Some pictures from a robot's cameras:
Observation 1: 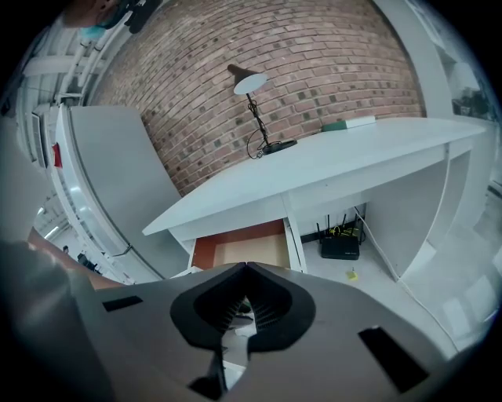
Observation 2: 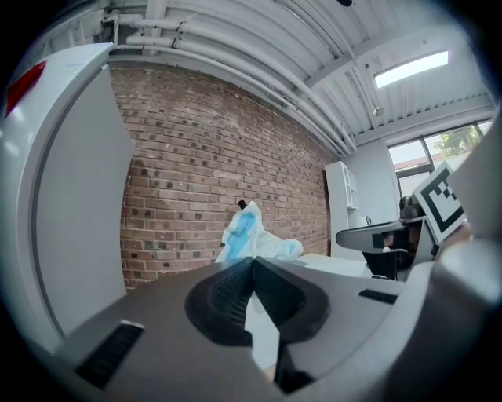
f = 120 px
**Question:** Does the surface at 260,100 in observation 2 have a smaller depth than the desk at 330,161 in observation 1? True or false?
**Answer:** false

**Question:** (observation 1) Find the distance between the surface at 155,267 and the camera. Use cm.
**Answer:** approx. 49.3 centimetres

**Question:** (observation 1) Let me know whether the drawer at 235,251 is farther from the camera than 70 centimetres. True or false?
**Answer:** false

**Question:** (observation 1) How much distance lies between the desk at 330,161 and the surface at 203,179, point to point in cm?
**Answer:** approx. 80.3 centimetres

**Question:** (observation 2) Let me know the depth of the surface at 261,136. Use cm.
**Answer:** approx. 103.0 centimetres

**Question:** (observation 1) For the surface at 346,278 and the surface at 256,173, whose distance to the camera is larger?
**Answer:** the surface at 346,278

